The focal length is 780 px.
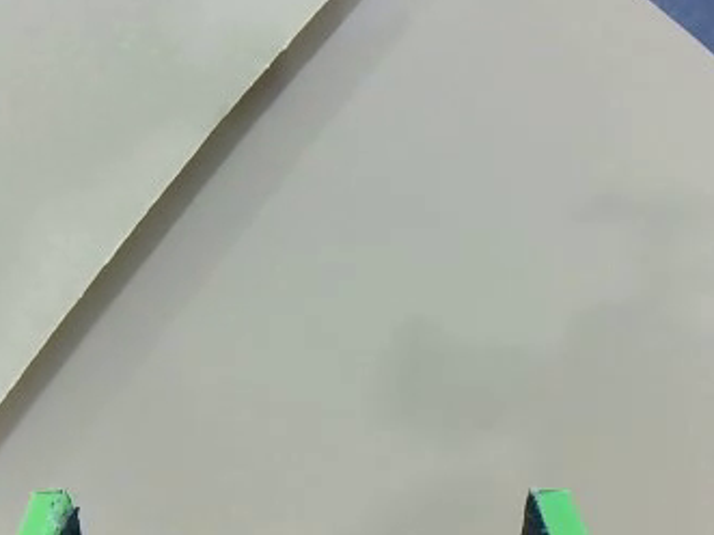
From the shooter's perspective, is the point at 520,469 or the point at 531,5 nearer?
the point at 520,469

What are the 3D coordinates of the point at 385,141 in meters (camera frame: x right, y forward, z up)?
(0.014, 0.385, 0.063)

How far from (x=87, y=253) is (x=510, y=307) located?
202mm

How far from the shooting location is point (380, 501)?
358 millimetres

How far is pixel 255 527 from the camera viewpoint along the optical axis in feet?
1.147

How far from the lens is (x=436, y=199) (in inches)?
15.13

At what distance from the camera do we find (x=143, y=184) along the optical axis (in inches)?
13.18

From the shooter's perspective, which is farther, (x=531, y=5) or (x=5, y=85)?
(x=531, y=5)

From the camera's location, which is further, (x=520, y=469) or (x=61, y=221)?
(x=520, y=469)

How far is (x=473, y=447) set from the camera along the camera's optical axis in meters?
0.367

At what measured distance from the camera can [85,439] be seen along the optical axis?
34.6 centimetres

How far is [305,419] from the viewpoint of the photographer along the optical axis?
1.181 feet

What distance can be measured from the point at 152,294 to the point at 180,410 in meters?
0.056

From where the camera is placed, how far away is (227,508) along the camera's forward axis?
13.76 inches

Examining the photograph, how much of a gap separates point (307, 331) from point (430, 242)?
0.074m

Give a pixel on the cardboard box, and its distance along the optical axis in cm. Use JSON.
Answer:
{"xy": [63, 136], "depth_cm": 30.6}

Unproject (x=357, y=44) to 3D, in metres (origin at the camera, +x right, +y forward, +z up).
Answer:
(0.000, 0.392, 0.115)

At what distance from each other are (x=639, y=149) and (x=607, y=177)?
0.028m
